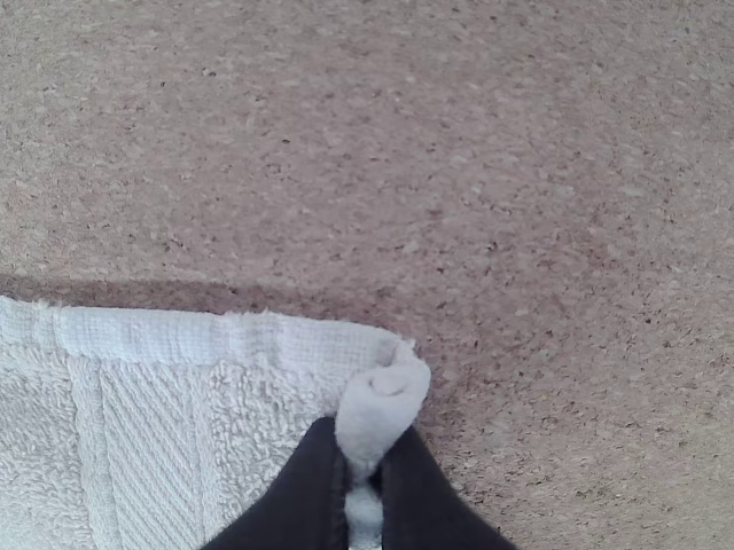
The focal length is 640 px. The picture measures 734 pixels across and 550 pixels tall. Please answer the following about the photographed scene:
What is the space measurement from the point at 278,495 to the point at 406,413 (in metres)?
0.031

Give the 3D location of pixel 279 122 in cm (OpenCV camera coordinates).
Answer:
(-1.5, -2.6, 9.3)

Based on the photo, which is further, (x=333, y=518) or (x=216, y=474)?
(x=216, y=474)

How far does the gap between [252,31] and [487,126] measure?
40 millimetres

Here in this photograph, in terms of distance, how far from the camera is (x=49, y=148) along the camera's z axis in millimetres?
94

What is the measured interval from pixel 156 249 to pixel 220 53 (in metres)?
0.033

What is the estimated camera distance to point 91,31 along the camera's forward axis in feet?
0.293

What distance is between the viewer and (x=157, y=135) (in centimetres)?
9.3

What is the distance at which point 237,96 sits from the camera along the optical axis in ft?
0.302

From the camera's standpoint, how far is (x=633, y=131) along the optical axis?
9.2 cm

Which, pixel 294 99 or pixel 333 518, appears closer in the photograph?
pixel 333 518

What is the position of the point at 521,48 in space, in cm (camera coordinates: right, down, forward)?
(2.3, -3.8, 9.0)

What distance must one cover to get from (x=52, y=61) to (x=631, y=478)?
131 mm

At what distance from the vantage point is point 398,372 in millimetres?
94

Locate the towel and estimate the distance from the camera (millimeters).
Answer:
(383, 400), 92 millimeters

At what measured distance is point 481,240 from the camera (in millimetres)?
97

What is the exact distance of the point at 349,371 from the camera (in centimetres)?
9.8
